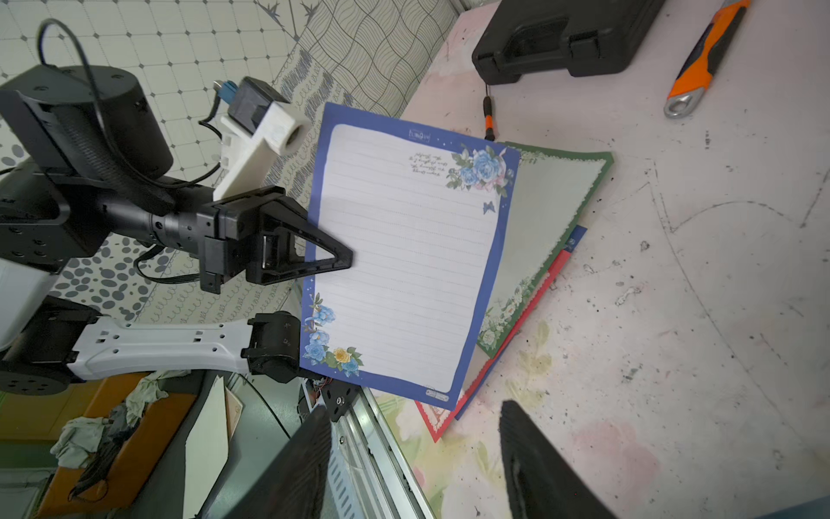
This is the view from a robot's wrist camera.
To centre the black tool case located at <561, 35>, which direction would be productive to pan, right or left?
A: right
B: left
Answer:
A
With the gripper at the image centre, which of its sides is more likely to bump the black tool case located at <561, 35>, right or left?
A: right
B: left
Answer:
A
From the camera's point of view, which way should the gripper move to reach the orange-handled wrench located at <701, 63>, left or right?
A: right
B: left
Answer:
A
